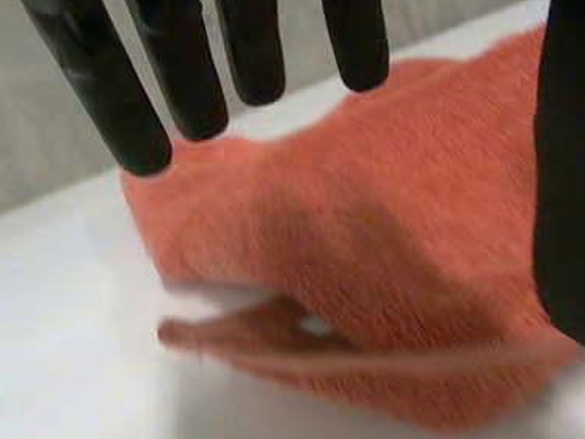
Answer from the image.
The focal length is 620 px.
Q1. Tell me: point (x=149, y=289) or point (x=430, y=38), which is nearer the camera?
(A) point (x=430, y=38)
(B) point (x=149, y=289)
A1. B

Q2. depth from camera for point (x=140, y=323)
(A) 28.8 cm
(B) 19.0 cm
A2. A

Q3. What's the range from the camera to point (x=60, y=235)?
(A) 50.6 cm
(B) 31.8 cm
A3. A

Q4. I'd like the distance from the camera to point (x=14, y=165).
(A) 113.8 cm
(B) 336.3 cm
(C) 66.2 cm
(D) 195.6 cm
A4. C

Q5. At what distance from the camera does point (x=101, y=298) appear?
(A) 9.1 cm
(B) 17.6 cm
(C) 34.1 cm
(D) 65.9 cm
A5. C

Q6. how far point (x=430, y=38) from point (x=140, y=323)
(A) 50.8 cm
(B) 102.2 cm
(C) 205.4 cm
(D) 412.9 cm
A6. A

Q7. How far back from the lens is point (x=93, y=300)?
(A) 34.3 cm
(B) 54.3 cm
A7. A

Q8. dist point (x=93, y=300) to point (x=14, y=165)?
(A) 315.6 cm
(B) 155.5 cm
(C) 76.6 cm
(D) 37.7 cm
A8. D

